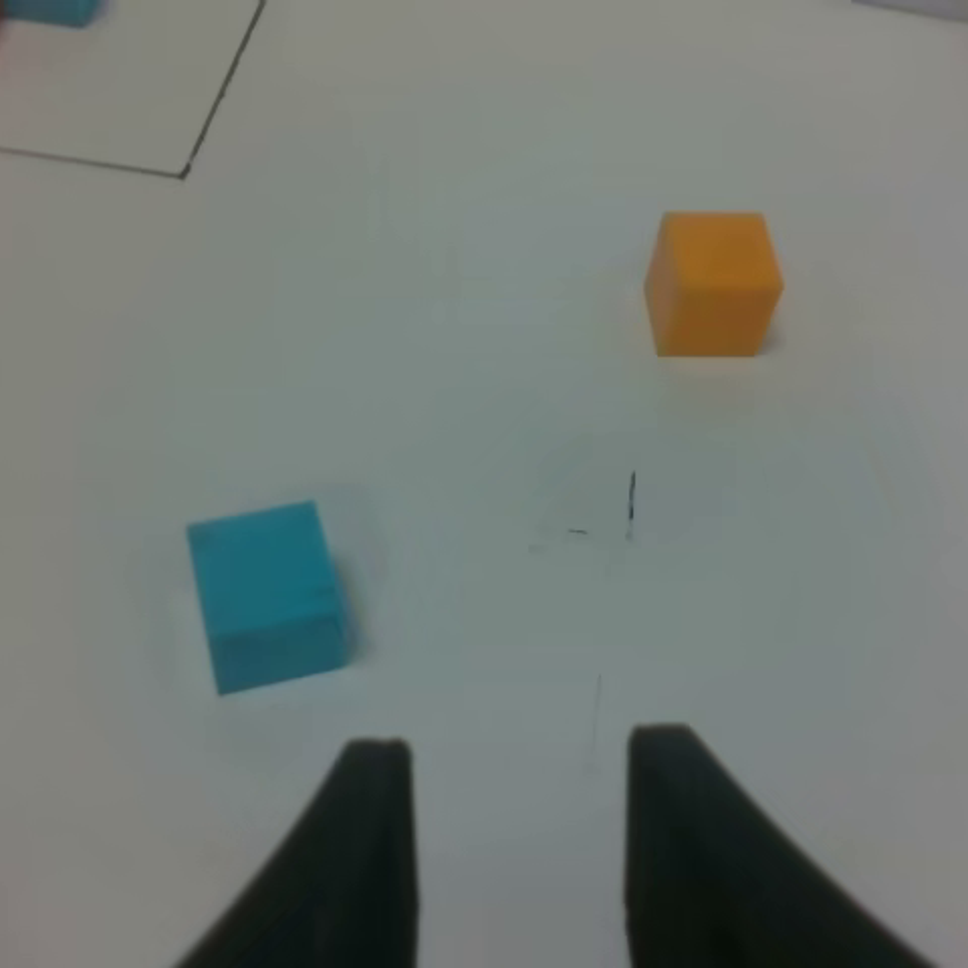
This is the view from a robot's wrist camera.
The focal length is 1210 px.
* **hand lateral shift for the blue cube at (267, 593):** 61 millimetres to the left
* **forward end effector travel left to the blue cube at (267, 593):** 223 millimetres
